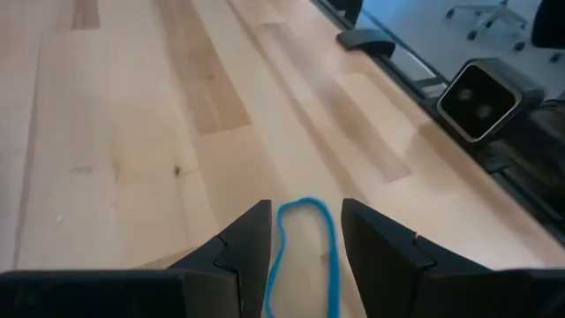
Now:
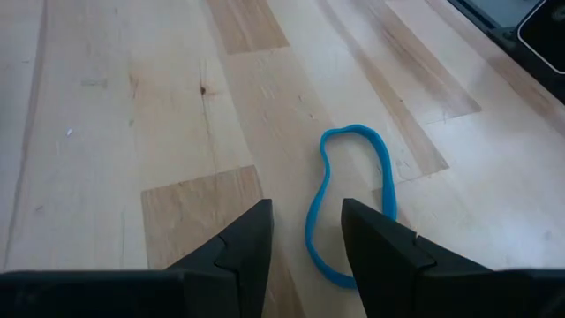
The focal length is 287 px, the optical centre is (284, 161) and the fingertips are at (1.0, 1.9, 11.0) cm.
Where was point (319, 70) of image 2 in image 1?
[277, 146]
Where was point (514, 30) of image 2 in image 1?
[435, 104]
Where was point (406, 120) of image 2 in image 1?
[350, 187]
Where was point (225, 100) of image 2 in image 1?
[196, 179]
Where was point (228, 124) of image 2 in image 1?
[199, 202]
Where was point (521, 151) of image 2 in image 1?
[445, 207]
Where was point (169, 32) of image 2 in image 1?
[147, 116]
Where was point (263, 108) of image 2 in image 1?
[229, 184]
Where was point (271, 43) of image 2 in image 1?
[236, 123]
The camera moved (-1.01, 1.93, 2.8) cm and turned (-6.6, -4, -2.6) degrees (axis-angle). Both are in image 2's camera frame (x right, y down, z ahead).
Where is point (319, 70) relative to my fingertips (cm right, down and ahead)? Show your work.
Match in image 1: (277, 146)
Lens distortion: small
Without the rotation = (277, 146) rotated by (6.6, 4, 2.6) degrees = (299, 113)
Disparity in y = 113 − 70 = 43 px
Pixels from centre = 113 − 161 = -48 px
Depth = (focal length × move down − pixels from centre × move ahead) ÷ disparity = (287 × 1.93 − (-48) × 2.8) ÷ 43 = (553.91 − (-134.4)) ÷ 43 = 688.31 ÷ 43 = 16.0 cm
Right of the camera = (x − centre x) × depth ÷ focal length = (319 − 284) × 16.0 ÷ 287 = 2.0 cm
Down from the camera = (y − centre y) × depth ÷ focal length = (70 − 161) × 16.0 ÷ 287 = -5.1 cm
Offset = (right, down, depth) − fingertips = (2.0, -5.1, 16.0) − (1.0, 1.9, 11.0) = (1.0, -7.0, 5.0) cm
Between the fingers? no
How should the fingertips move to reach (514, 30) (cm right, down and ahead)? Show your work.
Match in image 1: (435, 104)
Lens distortion: small
Without the rotation = (435, 104) rotated by (6.6, 4, 2.6) degrees = (470, 73)
Disparity in x = 470 − 514 = -44 px
Pixels from centre = 470 − 284 = 186 px
Depth = (focal length × move right − pixels from centre × move ahead) ÷ disparity = (287 × (-1.01) − 186 × 2.8) ÷ (-44) = (-289.87 − 520.8) ÷ (-44) = -810.67 ÷ (-44) = 18.4 cm
Right of the camera ≈ 15.0 cm
Down from the camera ≈ -8.6 cm
Offset = (right, down, depth) − fingertips = (15.0, -8.6, 18.4) − (1.0, 1.9, 11.0) = (14.0, -10.5, 7.4) cm
Between the fingers? no
